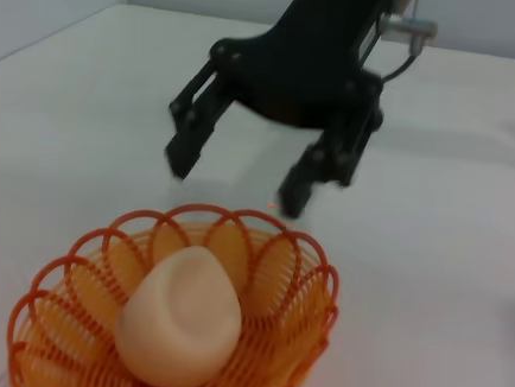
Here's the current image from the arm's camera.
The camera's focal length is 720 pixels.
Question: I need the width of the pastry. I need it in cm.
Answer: Something like 6.3 centimetres.

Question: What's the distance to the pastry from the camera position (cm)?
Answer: Estimated at 31.9 centimetres.

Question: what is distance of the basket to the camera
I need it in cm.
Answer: The depth is 33.6 centimetres.

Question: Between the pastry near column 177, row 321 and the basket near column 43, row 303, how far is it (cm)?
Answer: The distance is about 6.4 centimetres.

